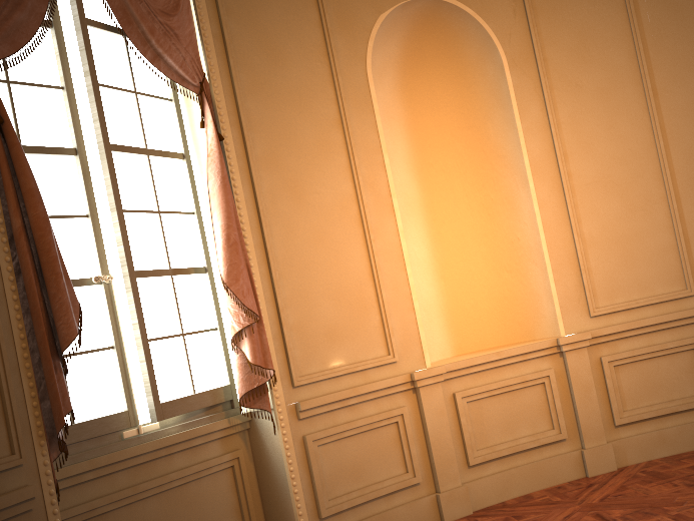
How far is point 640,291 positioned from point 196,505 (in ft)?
9.85

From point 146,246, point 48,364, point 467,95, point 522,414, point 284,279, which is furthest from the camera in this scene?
point 467,95

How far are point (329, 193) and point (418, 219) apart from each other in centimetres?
90

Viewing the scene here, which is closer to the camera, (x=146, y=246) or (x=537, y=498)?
(x=146, y=246)

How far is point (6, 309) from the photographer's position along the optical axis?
365cm

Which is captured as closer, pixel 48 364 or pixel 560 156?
pixel 48 364

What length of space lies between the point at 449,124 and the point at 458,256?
90 centimetres

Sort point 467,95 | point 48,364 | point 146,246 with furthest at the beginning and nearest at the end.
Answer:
point 467,95 > point 146,246 > point 48,364

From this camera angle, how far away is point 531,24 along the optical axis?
5648mm

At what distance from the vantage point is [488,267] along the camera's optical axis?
5878mm

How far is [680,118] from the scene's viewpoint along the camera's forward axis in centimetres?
557

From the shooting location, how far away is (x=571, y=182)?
5601 millimetres

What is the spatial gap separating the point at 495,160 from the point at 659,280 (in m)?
1.33

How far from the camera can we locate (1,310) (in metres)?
3.62

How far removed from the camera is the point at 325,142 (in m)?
5.18

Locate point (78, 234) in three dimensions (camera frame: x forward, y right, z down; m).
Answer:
(4.31, -1.24, -0.12)

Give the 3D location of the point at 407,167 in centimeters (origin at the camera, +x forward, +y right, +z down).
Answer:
(585, 40, -61)

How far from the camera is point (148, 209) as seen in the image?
15.0 feet

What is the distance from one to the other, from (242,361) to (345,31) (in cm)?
208

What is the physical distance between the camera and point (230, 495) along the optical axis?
4699 millimetres

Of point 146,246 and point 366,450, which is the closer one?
point 146,246

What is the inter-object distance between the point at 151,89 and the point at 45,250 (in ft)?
4.58

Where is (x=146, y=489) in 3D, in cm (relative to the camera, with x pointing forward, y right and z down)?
(427, -93, 107)
